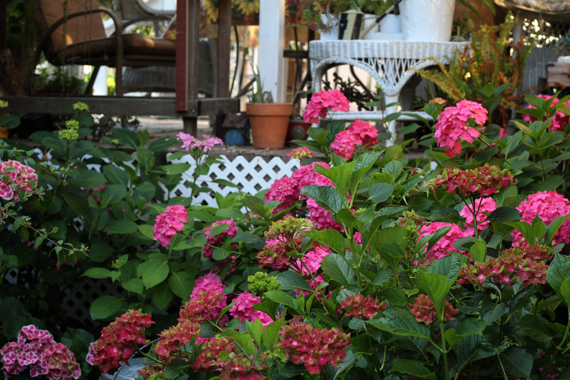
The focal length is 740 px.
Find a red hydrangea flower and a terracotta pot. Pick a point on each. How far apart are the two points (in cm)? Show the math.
Red hydrangea flower: pixel (473, 180), depth ≈ 152.9 cm
Terracotta pot: pixel (269, 123), depth ≈ 296.3 cm
Difference across the image ≈ 51.3 cm
Depth difference = 296.3 - 152.9 = 143.4 cm
Straight-line distance = sqrt(difference across the image^2 + depth difference^2) = sqrt(51.3^2 + 143.4^2) = 152.3 cm
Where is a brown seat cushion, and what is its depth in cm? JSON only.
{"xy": [128, 45], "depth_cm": 366.3}
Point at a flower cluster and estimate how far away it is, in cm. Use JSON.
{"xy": [505, 270], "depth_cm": 141.6}
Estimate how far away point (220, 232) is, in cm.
192.5
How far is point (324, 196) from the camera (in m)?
1.558
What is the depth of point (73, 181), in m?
2.264
